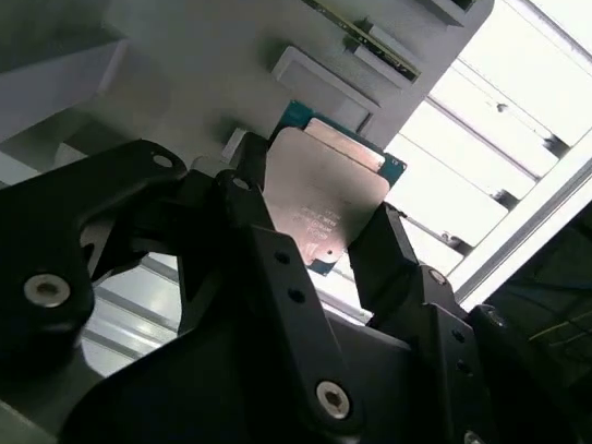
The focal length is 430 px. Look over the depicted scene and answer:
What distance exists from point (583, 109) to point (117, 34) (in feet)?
0.824

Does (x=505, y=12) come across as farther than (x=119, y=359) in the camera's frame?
No

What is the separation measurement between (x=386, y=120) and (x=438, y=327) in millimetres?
158

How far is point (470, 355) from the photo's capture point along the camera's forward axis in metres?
0.089

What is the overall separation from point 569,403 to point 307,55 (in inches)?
6.98

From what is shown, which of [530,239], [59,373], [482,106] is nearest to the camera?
[59,373]

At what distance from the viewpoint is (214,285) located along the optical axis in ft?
0.304

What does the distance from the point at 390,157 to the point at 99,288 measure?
0.227 meters

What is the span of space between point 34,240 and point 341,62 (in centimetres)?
18.1

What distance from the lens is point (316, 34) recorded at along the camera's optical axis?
0.209 meters

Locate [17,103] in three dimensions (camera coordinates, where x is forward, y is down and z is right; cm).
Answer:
(13.6, -3.8, -9.0)

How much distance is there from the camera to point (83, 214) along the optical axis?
7.8 cm

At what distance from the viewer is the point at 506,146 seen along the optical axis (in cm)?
24.7

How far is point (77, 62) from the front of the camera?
17.1 cm

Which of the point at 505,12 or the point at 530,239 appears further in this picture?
the point at 530,239

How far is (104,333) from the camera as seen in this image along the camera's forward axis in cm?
30.5

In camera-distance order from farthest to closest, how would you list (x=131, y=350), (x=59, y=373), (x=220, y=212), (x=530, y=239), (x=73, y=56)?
1. (x=131, y=350)
2. (x=530, y=239)
3. (x=73, y=56)
4. (x=220, y=212)
5. (x=59, y=373)

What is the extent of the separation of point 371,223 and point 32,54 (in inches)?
5.06

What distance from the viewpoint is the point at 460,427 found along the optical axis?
0.069 metres

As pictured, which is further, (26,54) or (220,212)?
(26,54)

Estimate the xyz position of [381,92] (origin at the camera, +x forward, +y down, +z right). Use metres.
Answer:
(0.222, -0.067, 0.044)

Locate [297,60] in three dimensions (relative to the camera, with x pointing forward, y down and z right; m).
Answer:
(0.204, -0.077, 0.001)

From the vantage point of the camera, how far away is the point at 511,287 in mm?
1280
